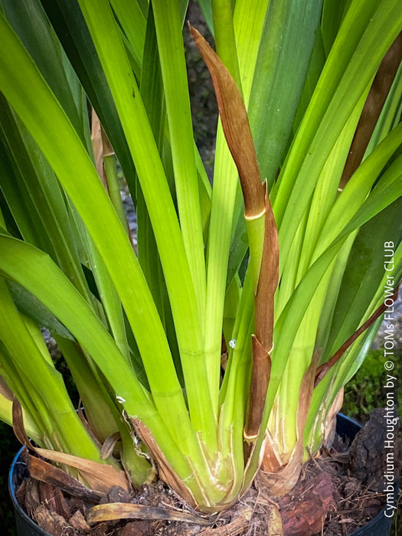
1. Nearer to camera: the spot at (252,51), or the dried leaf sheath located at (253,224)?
The dried leaf sheath located at (253,224).
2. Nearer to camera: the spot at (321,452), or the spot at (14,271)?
The spot at (14,271).
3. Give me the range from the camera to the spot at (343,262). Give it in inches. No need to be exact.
20 inches.
